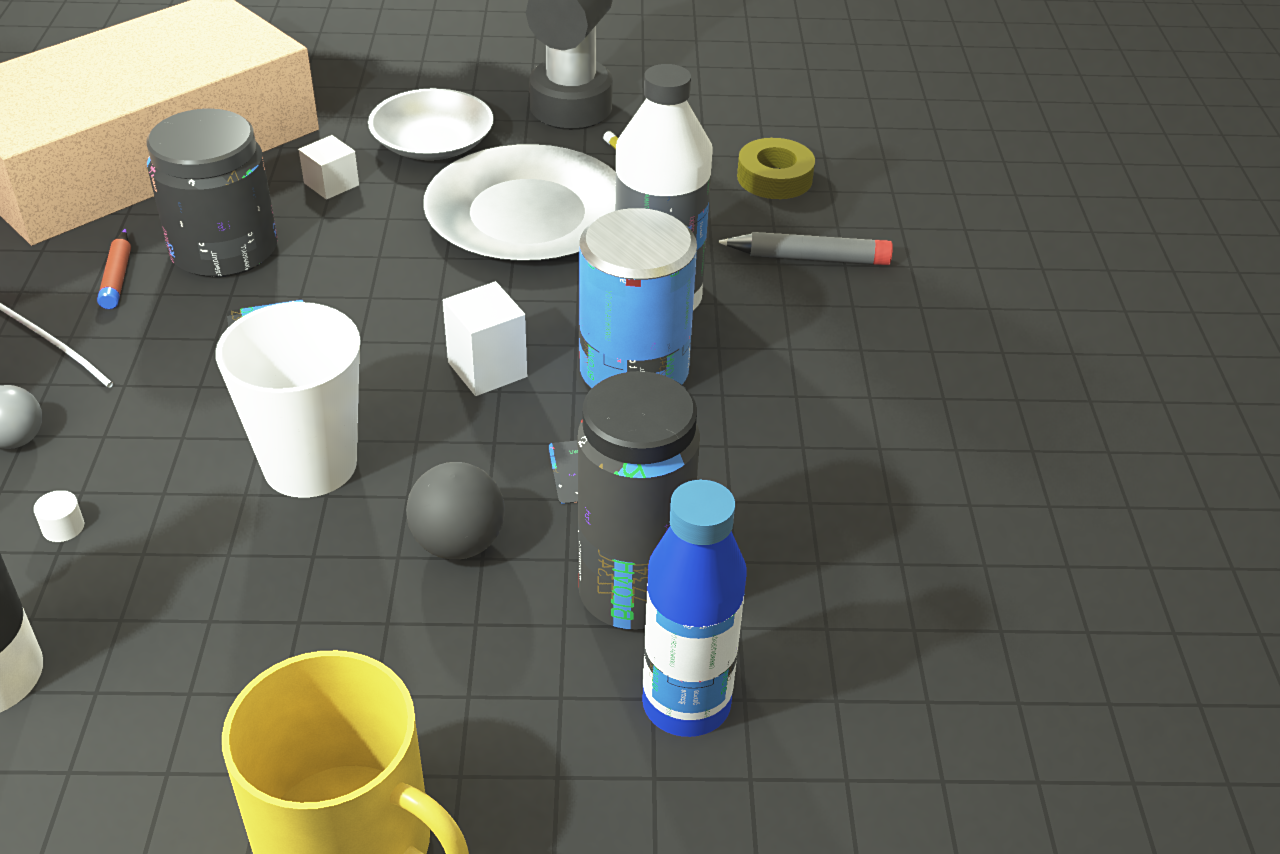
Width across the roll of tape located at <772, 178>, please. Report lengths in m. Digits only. 0.060
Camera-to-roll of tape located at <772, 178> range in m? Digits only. 1.103
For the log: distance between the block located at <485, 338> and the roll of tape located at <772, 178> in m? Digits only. 0.314
